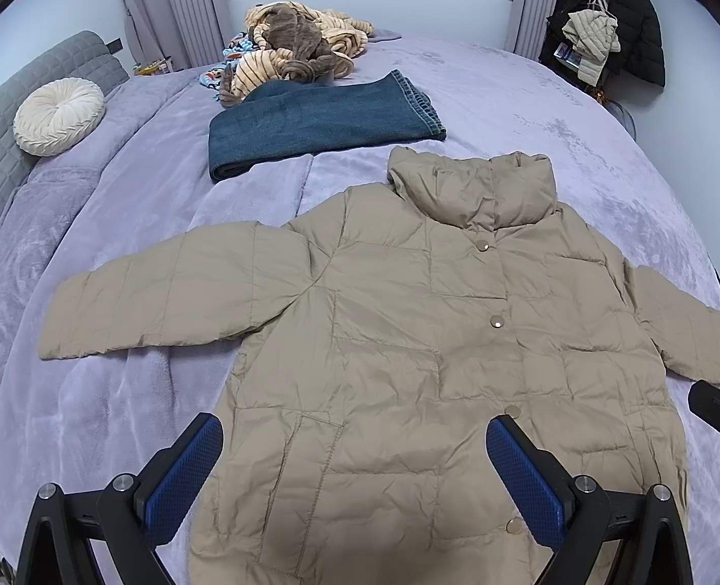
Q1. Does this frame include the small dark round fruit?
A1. No.

Q2. What's the depth of the beige quilted puffer jacket @ (400, 344) in this frame in cm?
A2. 30.1

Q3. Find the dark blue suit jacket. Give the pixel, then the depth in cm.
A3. Dark blue suit jacket not found.

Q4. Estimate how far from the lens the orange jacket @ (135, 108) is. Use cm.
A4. Can't see any orange jacket.

